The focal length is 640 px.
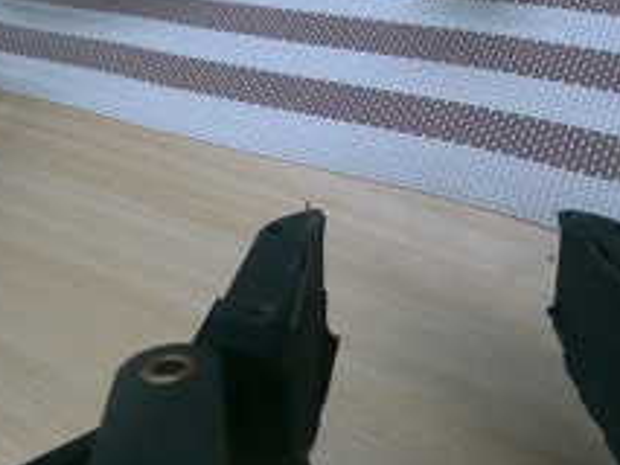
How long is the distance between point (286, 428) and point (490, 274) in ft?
0.232

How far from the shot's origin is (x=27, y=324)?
172mm

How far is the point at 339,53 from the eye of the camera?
174 mm

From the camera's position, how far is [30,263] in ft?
0.597

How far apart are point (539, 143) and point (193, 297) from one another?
8.9cm

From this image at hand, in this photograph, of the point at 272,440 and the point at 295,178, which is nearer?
the point at 272,440

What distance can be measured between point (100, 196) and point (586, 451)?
0.457 ft

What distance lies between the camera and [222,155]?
0.568 ft

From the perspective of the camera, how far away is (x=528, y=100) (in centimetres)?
14.5

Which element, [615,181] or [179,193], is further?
[179,193]

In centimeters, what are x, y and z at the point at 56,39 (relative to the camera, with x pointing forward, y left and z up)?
(22.3, 8.5, 6.6)

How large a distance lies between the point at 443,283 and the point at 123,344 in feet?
0.257

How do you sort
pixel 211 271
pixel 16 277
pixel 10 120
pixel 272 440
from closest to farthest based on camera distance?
pixel 272 440 < pixel 211 271 < pixel 16 277 < pixel 10 120

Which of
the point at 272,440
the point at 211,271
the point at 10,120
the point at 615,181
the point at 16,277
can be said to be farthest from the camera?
the point at 10,120

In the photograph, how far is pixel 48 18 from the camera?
23.1 centimetres

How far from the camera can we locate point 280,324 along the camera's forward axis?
0.072 metres

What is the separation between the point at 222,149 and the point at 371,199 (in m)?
0.047

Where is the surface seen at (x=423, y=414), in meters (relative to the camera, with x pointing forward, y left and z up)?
(0.124, -0.023, -0.036)

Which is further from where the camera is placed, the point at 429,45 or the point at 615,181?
the point at 429,45

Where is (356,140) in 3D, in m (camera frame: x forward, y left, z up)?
(0.159, -0.012, 0.023)

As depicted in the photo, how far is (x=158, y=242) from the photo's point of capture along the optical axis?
168mm

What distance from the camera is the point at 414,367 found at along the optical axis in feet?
0.423

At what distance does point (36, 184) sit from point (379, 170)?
105mm
